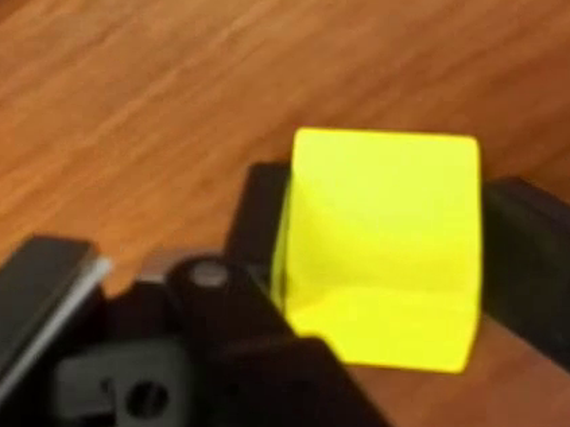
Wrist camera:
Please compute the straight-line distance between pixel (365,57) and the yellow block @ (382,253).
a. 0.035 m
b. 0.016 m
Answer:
a.
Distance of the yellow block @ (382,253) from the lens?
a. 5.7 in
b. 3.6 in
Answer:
a.
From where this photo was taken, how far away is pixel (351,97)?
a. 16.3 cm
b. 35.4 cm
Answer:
a.
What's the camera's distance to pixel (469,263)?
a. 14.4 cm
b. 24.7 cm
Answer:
a.
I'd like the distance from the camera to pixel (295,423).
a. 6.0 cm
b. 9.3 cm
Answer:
b.
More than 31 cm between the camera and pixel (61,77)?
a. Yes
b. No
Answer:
b.
